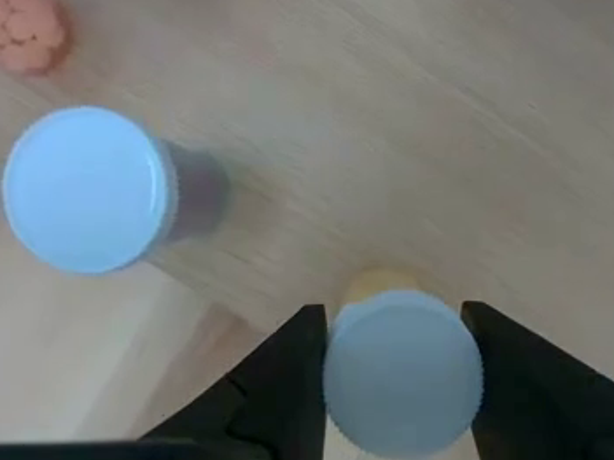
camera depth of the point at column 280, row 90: 14.9 centimeters
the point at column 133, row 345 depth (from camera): 20.0 centimeters
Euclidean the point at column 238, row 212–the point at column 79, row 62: 5.7 centimeters
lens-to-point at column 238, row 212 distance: 15.1 centimeters
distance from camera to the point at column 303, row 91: 14.8 centimeters
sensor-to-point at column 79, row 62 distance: 15.0 centimeters
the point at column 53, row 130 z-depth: 8.9 centimeters
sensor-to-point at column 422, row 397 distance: 8.9 centimeters
